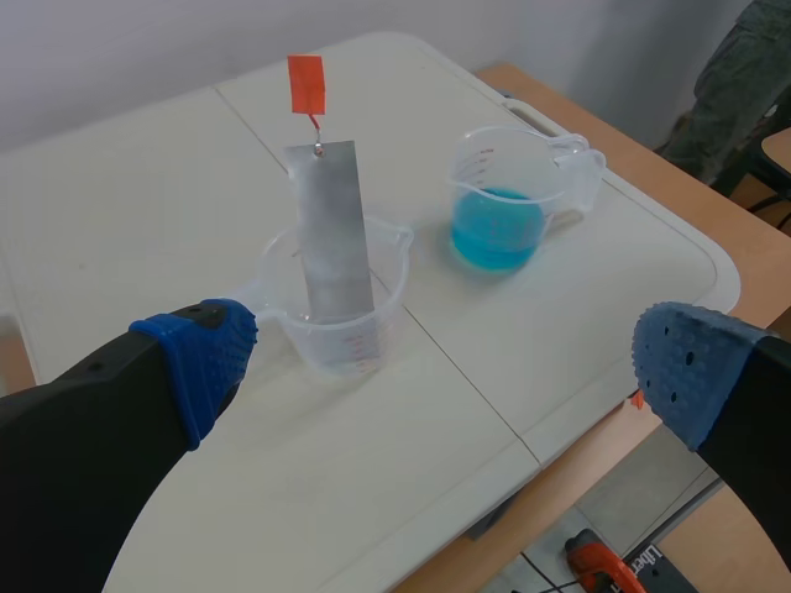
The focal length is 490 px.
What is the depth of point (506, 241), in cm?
37.9
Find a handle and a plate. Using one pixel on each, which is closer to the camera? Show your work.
Handle: at (304, 84), depth: about 28.8 cm
Plate: at (330, 229), depth: about 31.9 cm
Compare the depths: 28.8 < 31.9
Answer: handle
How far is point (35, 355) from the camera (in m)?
0.354
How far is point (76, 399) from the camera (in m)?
0.068
